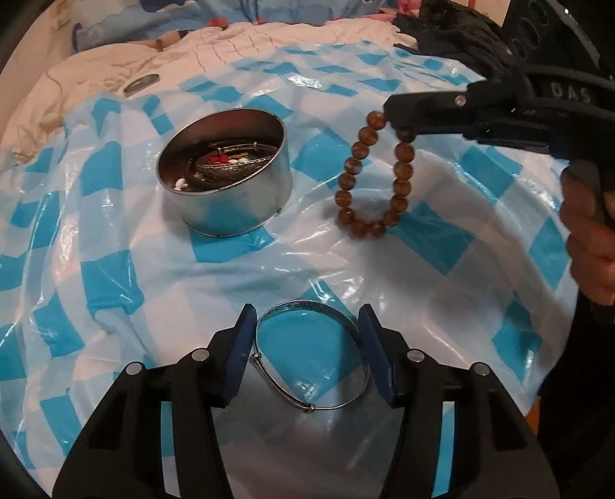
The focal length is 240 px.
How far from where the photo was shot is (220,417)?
8.6 centimetres

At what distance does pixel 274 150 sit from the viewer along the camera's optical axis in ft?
0.588

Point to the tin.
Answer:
(230, 184)

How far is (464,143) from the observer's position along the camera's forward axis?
0.177m

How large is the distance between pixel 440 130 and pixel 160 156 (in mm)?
182

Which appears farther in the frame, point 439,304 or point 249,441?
point 439,304

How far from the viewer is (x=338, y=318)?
12.8 centimetres

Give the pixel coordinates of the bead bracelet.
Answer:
[374,180]

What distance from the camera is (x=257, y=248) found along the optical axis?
0.155m

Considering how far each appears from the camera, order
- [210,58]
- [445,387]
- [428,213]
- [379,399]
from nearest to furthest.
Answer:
[445,387], [379,399], [428,213], [210,58]

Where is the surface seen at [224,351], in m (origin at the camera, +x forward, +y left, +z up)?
(0.080, 0.030, -0.038)

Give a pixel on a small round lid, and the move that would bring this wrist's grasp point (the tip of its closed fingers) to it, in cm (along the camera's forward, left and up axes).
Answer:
(141, 83), offset (24.6, 41.4, 45.7)

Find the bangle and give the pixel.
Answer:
(311, 357)

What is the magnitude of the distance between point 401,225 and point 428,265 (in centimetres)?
3.7

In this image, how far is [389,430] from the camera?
88 mm

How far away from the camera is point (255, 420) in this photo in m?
0.089

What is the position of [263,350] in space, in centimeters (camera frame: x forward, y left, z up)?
(11.6, 2.2, -5.3)

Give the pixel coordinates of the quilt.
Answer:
(95, 76)

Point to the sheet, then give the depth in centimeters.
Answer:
[115,269], 13.8 centimeters

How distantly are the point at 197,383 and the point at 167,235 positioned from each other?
13.0 centimetres

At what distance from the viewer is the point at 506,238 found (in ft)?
0.473

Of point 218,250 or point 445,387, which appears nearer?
point 445,387

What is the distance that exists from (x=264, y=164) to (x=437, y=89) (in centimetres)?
36.8
